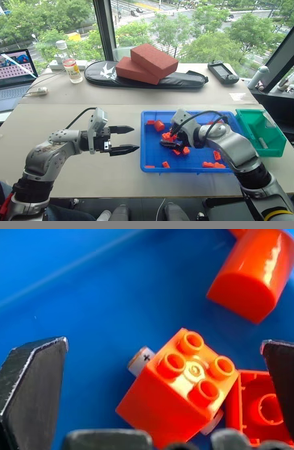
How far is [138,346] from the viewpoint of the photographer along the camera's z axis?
15.8cm

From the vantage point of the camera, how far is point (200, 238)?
178 mm

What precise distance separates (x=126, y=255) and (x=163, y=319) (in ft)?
0.134

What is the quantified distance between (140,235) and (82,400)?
90mm

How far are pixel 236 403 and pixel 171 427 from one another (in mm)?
30

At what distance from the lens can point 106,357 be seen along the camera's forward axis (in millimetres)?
155

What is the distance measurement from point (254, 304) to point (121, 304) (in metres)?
0.065

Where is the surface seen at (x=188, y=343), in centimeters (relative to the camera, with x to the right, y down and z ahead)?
(1.7, 0.1, 12.9)

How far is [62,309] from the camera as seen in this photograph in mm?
160

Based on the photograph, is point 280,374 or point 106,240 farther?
point 106,240

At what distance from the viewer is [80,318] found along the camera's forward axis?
160 millimetres

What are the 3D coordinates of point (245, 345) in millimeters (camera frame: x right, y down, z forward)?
(50, 3, 161)

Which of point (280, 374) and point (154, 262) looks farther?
point (154, 262)

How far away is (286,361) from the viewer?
9.2cm

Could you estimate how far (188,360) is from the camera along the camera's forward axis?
12.5 centimetres

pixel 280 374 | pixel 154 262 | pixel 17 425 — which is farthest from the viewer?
pixel 154 262

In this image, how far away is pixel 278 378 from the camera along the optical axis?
101 mm

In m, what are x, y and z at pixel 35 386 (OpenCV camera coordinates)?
(-0.026, 0.011, 0.074)

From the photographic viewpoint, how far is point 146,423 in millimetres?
132

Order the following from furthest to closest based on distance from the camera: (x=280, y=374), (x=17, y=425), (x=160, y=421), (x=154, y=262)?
(x=154, y=262) → (x=160, y=421) → (x=280, y=374) → (x=17, y=425)

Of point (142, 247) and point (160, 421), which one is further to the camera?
point (142, 247)

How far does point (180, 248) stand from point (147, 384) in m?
0.087

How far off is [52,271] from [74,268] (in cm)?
1.2
